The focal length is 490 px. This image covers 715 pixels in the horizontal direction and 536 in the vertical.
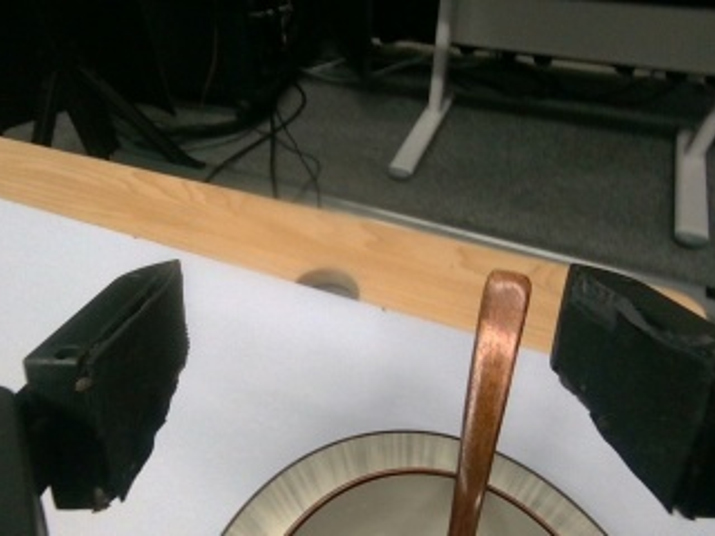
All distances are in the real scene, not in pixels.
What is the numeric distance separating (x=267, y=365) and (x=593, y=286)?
232mm

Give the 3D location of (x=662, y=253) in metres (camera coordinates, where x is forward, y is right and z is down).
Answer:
(1.292, 0.773, -0.037)

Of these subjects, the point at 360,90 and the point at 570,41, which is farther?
the point at 360,90

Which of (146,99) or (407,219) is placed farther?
(146,99)

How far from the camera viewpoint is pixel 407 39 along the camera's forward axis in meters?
1.998

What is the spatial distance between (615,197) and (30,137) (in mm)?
1719

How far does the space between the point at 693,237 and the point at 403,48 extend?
1336 millimetres

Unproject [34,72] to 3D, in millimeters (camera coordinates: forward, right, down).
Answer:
(1332, -937, -568)

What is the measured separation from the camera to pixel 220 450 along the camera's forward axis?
0.254 m

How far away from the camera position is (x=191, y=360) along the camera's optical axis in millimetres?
292

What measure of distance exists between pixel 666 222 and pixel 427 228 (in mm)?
642

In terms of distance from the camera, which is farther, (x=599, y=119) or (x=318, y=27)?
(x=318, y=27)

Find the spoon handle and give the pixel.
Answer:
[490,369]

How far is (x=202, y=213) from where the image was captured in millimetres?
420

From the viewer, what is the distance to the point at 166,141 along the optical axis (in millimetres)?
1473

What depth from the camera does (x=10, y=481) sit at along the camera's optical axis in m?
0.047

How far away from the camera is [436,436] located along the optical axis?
0.753ft

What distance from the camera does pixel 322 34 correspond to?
6.416ft
